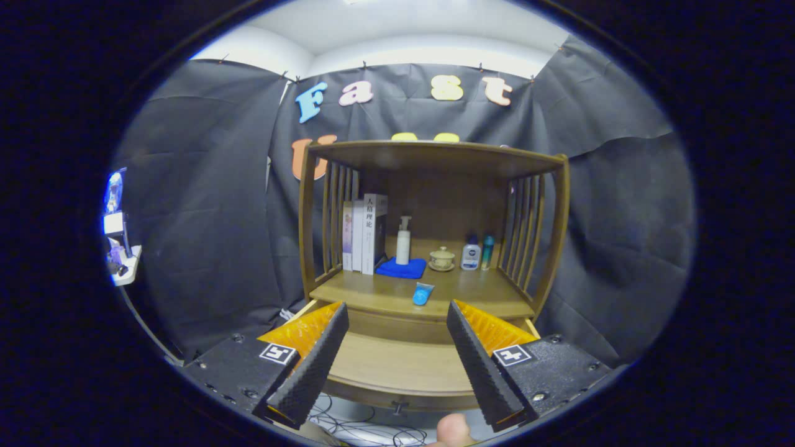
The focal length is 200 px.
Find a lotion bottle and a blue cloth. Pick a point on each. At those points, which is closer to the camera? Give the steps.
Lotion bottle: at (404, 234), depth ≈ 66.4 cm
Blue cloth: at (395, 270), depth ≈ 58.5 cm
Comparison: 58.5 < 66.4
Answer: blue cloth
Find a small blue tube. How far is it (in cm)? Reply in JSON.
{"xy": [423, 289], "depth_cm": 43.9}
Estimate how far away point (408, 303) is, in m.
0.421
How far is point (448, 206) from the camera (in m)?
0.674
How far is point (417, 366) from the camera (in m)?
0.318
